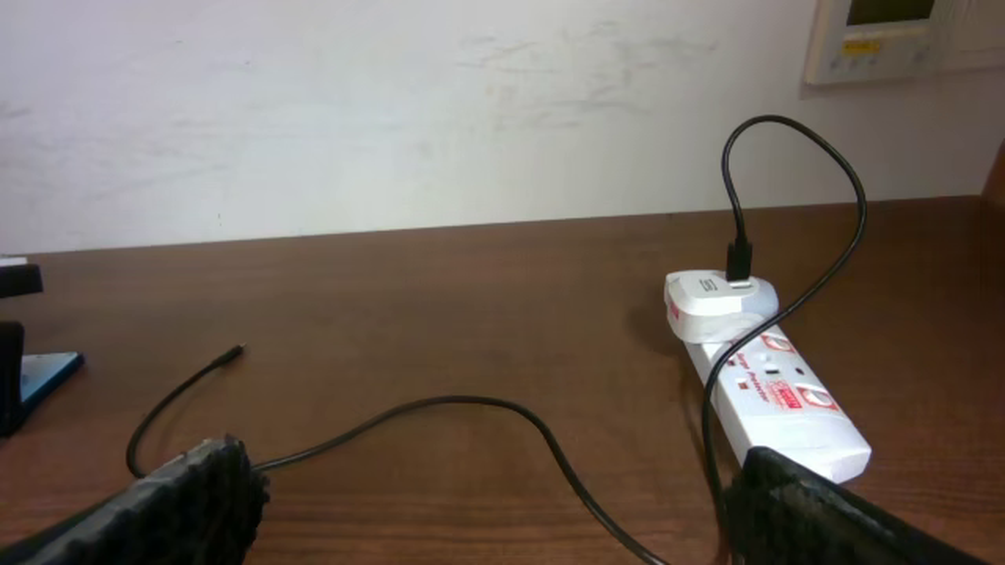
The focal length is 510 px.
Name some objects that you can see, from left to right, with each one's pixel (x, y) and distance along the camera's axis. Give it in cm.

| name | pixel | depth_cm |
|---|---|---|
| black usb cable | [740, 251] | 35.2 |
| white power strip | [765, 394] | 30.7 |
| white wall control panel | [851, 40] | 51.8 |

